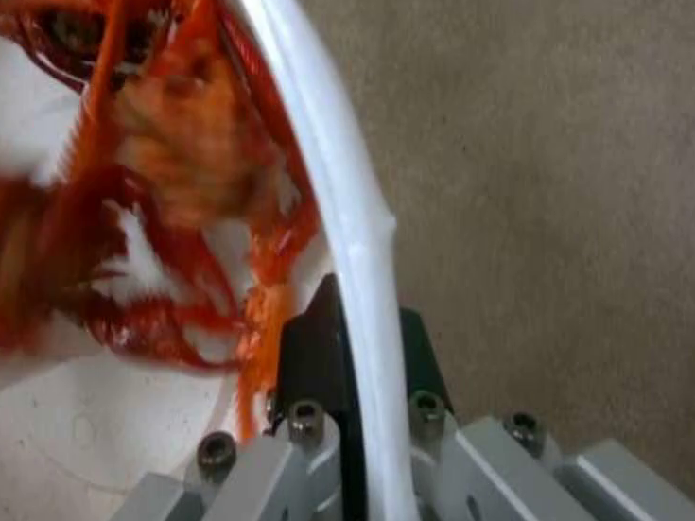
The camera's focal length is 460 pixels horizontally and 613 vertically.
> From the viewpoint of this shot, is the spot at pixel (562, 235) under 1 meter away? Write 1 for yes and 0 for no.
1
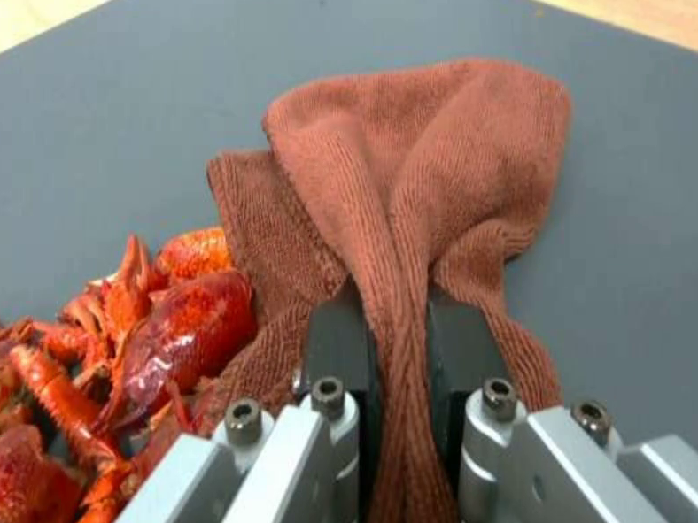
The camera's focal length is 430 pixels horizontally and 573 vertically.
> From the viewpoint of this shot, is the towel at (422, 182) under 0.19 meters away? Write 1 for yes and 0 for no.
1
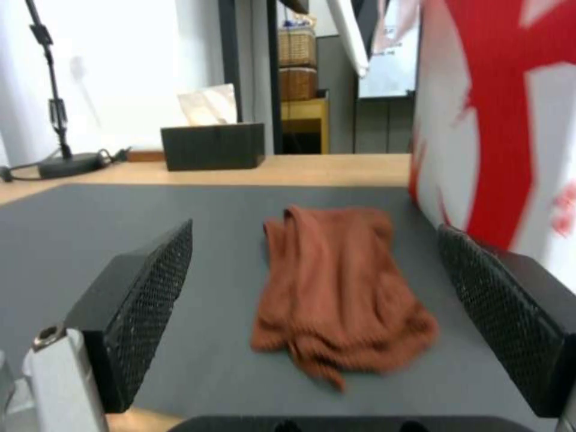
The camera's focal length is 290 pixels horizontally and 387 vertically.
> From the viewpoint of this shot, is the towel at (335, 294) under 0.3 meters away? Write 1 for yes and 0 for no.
1
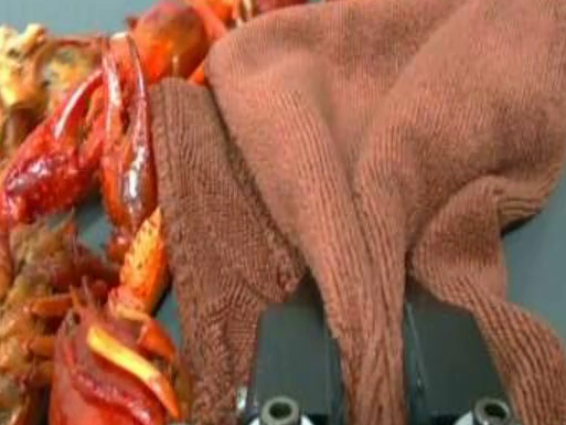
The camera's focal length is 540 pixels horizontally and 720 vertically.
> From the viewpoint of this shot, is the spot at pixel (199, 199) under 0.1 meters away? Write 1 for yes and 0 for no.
0
